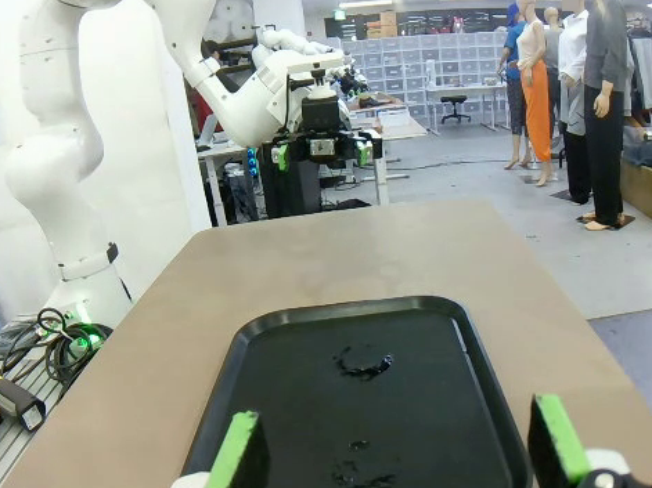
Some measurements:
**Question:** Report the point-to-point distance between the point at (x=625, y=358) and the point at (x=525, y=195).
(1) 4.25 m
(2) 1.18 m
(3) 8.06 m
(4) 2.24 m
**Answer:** 4

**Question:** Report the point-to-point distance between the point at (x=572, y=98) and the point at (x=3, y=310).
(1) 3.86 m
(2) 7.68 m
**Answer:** 1

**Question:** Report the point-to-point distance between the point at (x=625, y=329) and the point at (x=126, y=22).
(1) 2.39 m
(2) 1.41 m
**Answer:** 1

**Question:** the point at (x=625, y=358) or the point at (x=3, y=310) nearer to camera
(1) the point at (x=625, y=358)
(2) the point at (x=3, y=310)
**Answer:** 1

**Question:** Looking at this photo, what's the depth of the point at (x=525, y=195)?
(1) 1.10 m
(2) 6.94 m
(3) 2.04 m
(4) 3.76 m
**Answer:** 4

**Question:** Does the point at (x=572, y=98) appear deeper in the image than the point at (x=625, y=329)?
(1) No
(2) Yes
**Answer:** 2

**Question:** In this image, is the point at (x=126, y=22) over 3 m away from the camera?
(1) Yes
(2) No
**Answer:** 2

